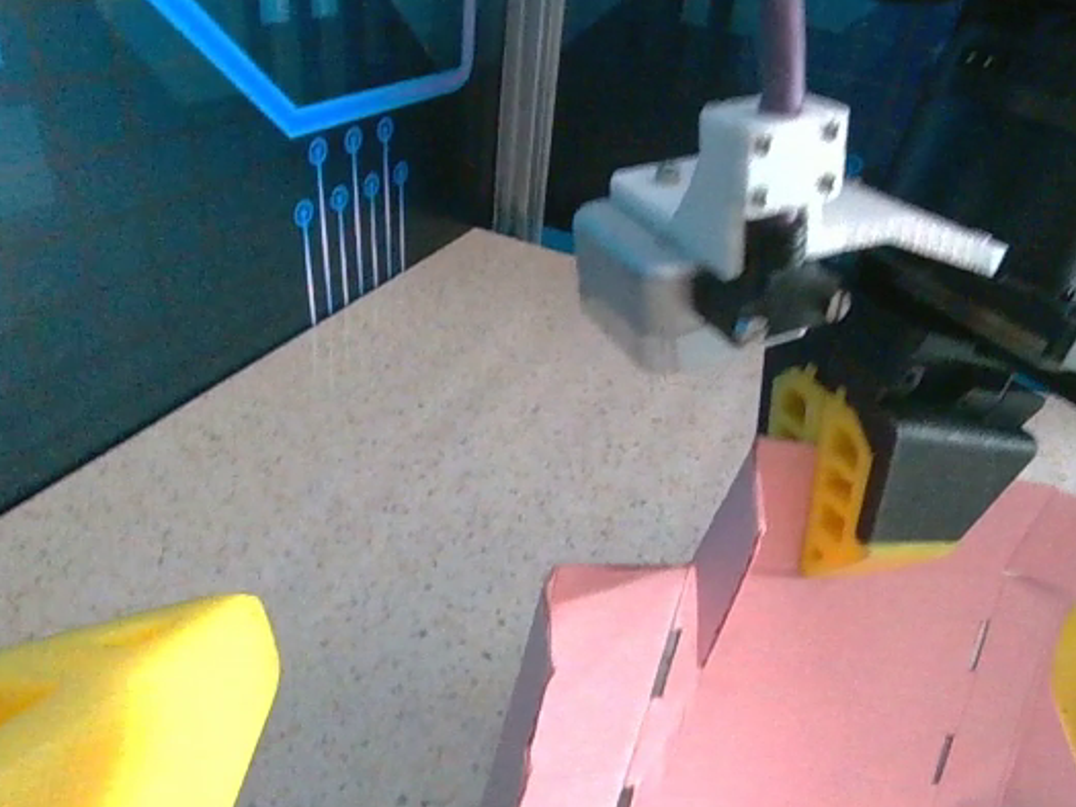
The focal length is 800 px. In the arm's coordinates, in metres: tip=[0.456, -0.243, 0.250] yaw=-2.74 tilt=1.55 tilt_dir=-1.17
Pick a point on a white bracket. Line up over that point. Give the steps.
White bracket: at (773, 166)
Where the gripper would land: below the image
Gap right in the image ~ 0.013 m
Gap up in the image ~ 0.063 m
Image right, in the arm's axes = (cos(yaw), sin(yaw)) = (cos(-2.74), sin(-2.74)) = (-0.920, -0.391)
Image up, in the arm's axes = (-sin(yaw), cos(yaw)) = (0.391, -0.920)
Move = gap right * image right + gap up * image up = 0.013 * (-0.920, -0.391) + 0.063 * (0.391, -0.920) = (0.013, -0.063) m
Target = tip + move = (0.456, -0.243) + (0.013, -0.063) = (0.469, -0.306) m
Distance to move = sqrt(0.013**2 + (-0.063)**2) = 0.064 m
Lined up before moving (within 0.02 m)? 0.064 >= 0.02, so no
